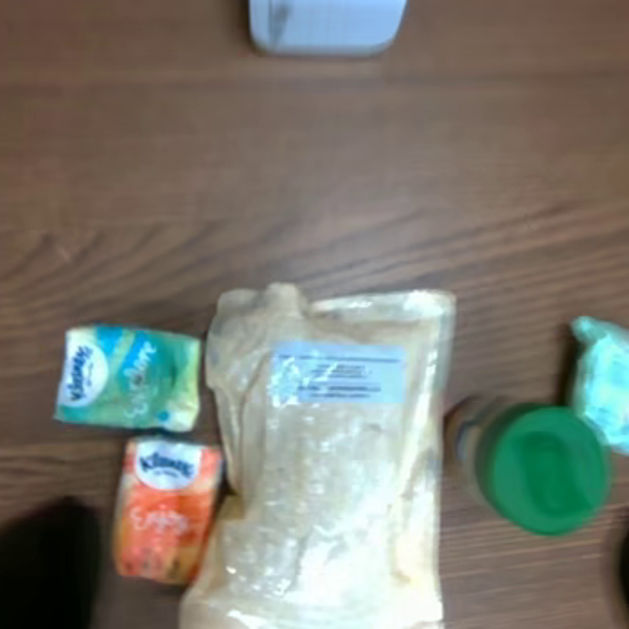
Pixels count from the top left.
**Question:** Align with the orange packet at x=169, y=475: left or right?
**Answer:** I'm going with left.

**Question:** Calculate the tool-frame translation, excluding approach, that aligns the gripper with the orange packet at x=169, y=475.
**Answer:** Move 10.2 cm to the left and 14.4 cm down.

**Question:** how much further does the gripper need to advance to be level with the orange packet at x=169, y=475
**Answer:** Around 18.2 cm to go.

